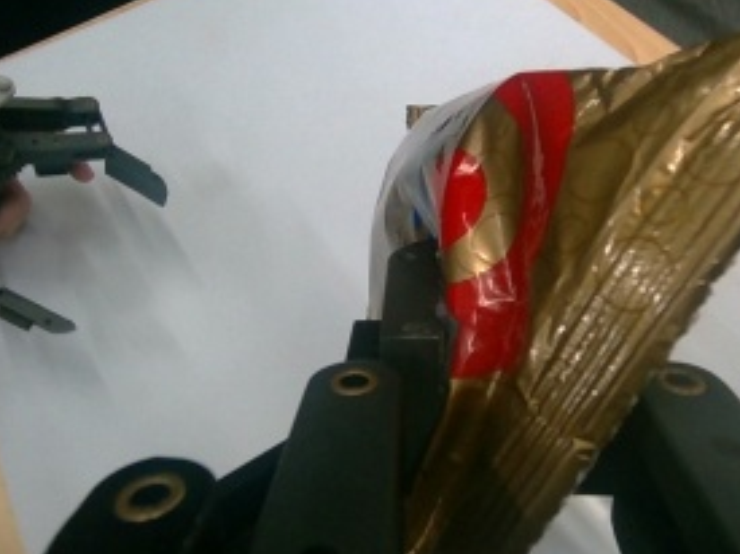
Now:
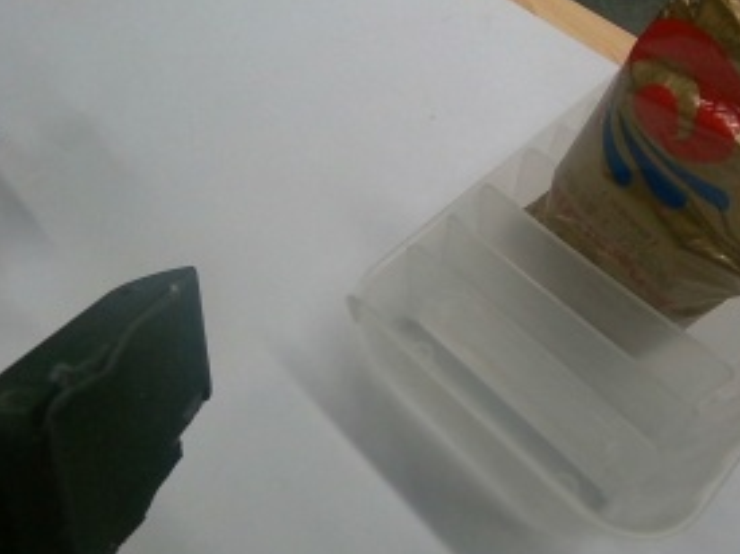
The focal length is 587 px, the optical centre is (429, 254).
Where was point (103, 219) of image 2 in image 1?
[239, 256]
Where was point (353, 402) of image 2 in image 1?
hidden
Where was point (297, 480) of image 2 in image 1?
hidden
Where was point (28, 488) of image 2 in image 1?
on the gripper
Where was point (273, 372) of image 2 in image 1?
hidden
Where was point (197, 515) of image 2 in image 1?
hidden
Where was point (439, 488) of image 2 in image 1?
hidden
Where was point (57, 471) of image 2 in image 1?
on the gripper
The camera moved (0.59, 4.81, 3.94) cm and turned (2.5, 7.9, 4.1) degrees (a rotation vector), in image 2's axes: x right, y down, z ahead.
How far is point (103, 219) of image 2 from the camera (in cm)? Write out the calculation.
Match in image 1: (239, 256)
Lens distortion: small
With the camera's turn undone = (239, 256) rotated by (-2.5, -7.9, -4.1) degrees = (146, 300)
Disparity in y = 300 - 219 = 81 px
Pixels from centre = 300 - 254 = 46 px
Depth = (focal length * move down - pixels from centre * move ahead) / disparity = (587 * 4.81 - 46 * 3.94) / 81 = (2823.47 - 181.24) / 81 = 2642.23 / 81 = 32.6 cm
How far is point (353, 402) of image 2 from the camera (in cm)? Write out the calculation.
Match in image 1: hidden, so can't triangulate
Depth: about 27.4 cm
